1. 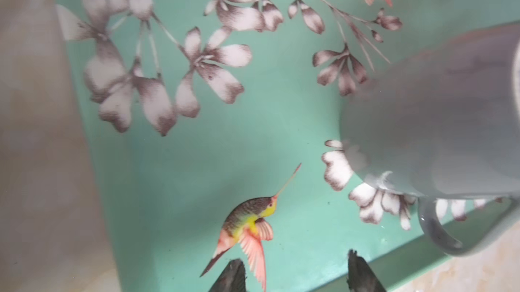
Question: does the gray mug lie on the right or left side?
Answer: right

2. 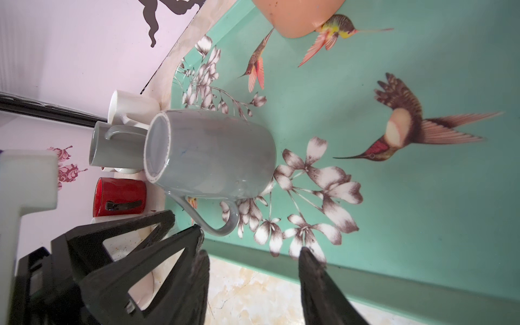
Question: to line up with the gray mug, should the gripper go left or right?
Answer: left

